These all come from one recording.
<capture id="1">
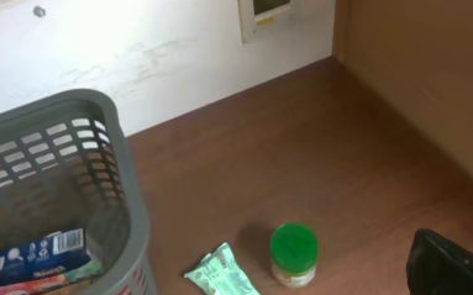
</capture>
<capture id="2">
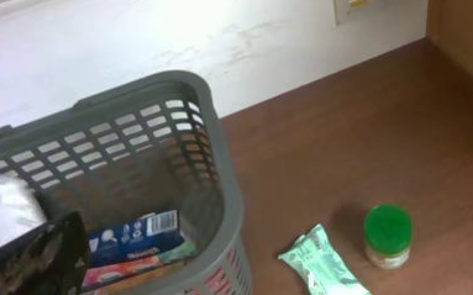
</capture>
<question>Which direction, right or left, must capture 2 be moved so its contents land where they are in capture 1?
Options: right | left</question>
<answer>left</answer>
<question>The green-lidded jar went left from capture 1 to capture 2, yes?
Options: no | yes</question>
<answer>no</answer>
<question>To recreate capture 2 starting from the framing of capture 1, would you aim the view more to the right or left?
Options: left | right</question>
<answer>left</answer>
